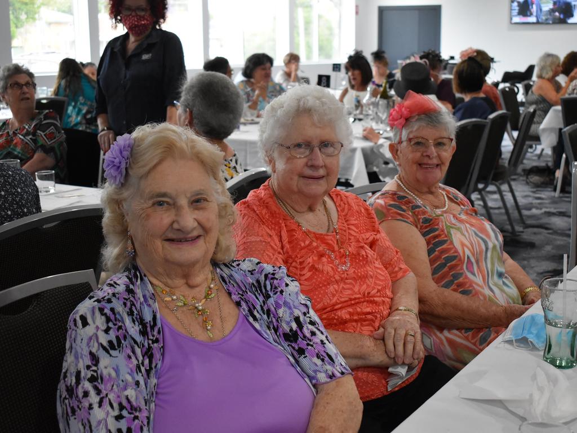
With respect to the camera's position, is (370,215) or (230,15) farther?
(230,15)

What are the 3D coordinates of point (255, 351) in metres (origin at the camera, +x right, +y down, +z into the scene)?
(-0.07, 0.29, 1.41)

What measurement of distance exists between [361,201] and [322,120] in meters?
0.33

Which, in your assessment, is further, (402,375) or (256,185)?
(256,185)

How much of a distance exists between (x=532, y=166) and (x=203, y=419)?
7.78 m

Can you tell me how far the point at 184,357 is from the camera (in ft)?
4.34

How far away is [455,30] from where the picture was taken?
15414mm

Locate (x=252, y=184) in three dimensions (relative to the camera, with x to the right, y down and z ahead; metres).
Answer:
(-0.13, -0.12, 2.43)

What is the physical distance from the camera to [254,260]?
62.6 inches

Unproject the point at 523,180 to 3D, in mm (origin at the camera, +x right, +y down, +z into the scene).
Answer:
(2758, -420, 7578)

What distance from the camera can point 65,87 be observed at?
5.98m

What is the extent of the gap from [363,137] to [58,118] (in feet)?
7.14

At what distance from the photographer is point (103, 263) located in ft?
4.83

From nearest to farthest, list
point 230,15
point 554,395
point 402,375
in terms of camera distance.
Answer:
1. point 554,395
2. point 402,375
3. point 230,15

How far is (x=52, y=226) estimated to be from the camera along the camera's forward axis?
1829 millimetres

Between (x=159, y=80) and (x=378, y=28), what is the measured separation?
1347 cm

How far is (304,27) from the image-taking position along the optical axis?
48.4 feet

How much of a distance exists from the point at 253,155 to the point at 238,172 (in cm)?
197

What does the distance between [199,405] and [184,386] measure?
0.16 feet

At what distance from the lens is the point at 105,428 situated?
116cm

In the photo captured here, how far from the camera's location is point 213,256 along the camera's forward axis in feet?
5.02

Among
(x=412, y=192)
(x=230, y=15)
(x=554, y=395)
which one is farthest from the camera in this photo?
(x=230, y=15)

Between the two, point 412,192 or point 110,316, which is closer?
point 110,316
